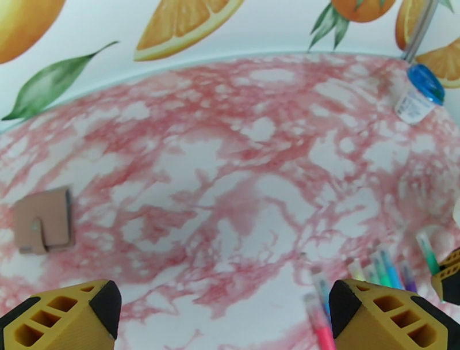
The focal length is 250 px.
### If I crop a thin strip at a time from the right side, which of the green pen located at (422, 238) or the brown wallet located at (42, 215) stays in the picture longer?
the brown wallet

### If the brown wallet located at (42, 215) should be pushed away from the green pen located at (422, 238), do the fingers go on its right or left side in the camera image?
right

